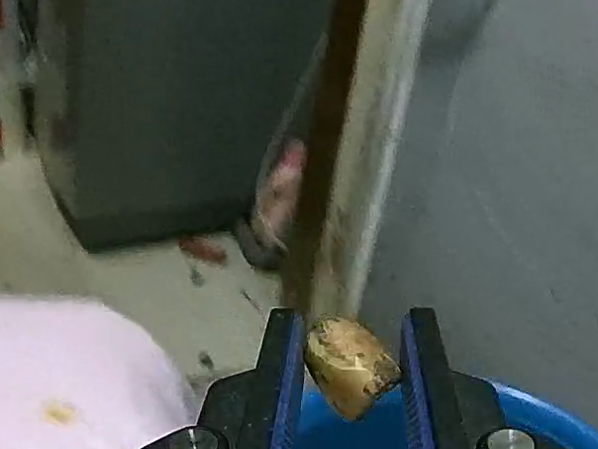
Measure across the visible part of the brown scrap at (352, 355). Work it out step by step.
Physical span ≈ 1.6 cm
Opposite edges: (317, 388), (375, 335)
Apparent span = √((375 − 317)² + (388 − 335)²) = 79 px
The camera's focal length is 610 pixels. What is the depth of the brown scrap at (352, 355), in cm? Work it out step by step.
Distance = focal length × physical span ÷ apparent span = 610 × 1.6 ÷ 79 = 12.4 cm
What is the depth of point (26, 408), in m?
0.199
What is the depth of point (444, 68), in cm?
85.7
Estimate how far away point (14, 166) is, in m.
1.370
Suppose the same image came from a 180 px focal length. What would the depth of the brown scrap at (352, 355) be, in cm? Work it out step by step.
Distance = focal length × physical span ÷ apparent span = 180 × 1.6 ÷ 79 = 3.6 cm
